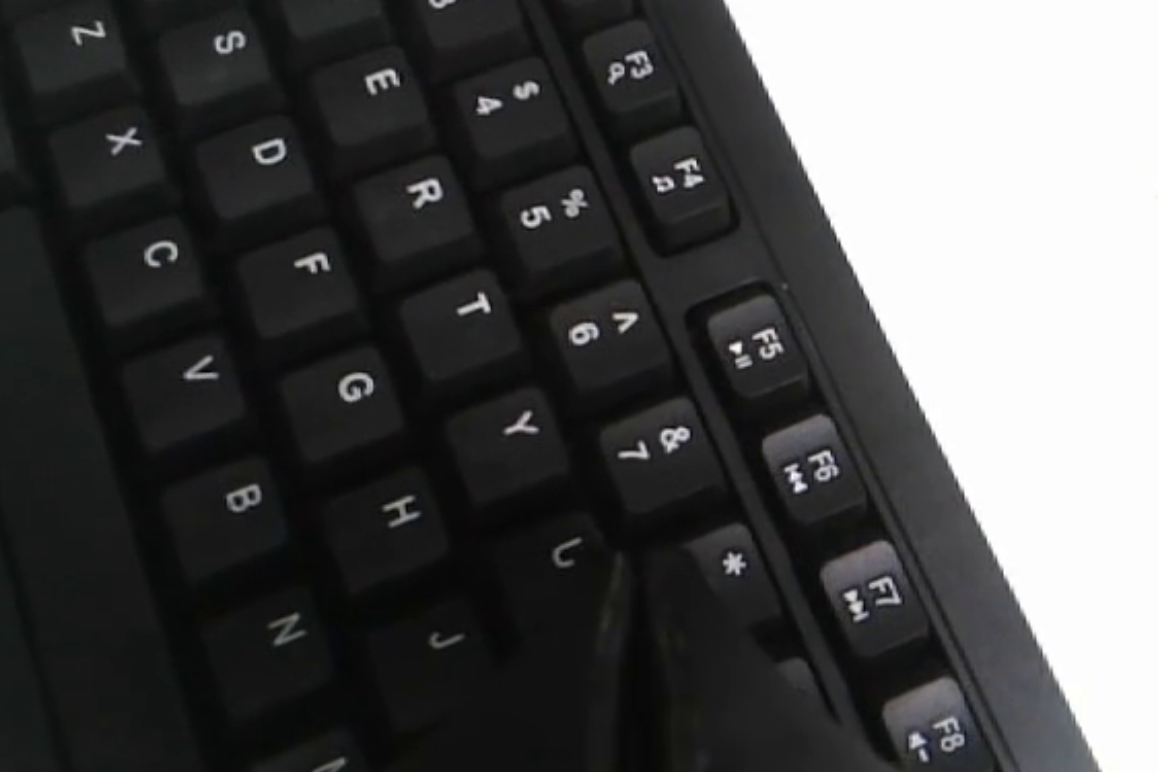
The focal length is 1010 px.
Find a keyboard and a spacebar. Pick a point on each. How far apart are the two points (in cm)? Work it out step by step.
Keyboard: at (384, 297), depth ~ 14.5 cm
Spacebar: at (99, 647), depth ~ 13.2 cm
Offset across the image ~ 5.7 cm
Depth offset = 14.5 - 13.2 = 1.3 cm
Distance = sqrt(offset across the image**2 + depth offset**2) = sqrt(5.7**2 + 1.3**2) = 5.8 cm
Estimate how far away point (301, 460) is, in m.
0.138
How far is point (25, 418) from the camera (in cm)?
13.9
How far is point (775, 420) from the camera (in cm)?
14.2
